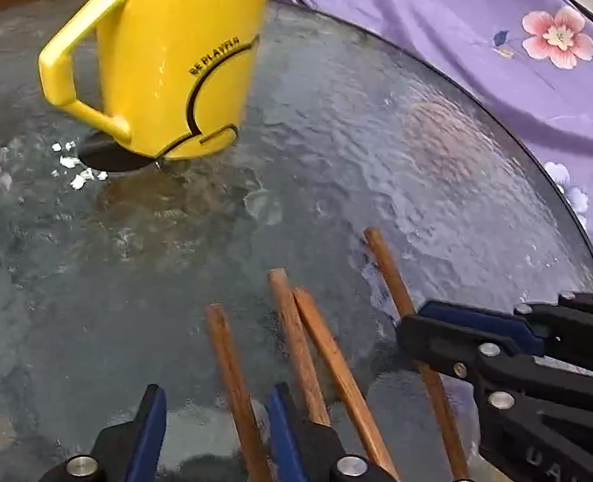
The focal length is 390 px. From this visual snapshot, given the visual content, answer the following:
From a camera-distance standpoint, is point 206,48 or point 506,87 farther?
point 506,87

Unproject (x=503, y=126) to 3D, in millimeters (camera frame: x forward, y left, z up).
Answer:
(386, -240, 134)

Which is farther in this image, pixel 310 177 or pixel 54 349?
pixel 310 177

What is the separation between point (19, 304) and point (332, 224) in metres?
0.149

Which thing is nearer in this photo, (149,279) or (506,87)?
(149,279)

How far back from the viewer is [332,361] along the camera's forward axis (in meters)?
0.141

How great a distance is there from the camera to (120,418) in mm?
110

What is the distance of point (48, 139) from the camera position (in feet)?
0.607

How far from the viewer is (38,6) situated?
336 mm

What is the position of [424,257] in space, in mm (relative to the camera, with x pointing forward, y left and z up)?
(203, -69, -7)

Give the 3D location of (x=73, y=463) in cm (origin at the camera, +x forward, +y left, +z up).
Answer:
(6.2, 4.6, -4.7)

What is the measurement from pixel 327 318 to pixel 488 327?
2.64 inches

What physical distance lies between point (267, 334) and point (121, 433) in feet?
0.249

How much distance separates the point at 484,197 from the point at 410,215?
9.0 cm

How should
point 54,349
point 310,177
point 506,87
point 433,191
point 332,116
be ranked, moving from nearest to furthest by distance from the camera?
point 54,349 < point 310,177 < point 433,191 < point 332,116 < point 506,87

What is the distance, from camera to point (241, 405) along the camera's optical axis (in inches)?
4.87

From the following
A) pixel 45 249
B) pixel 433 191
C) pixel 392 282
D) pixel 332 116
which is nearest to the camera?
pixel 45 249

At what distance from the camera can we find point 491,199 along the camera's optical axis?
0.269 metres

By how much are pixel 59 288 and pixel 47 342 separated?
0.024m

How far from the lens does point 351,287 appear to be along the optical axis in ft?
0.570

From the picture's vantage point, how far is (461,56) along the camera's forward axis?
593mm

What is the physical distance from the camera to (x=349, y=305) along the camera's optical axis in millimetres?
167

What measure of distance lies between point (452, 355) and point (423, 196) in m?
0.134
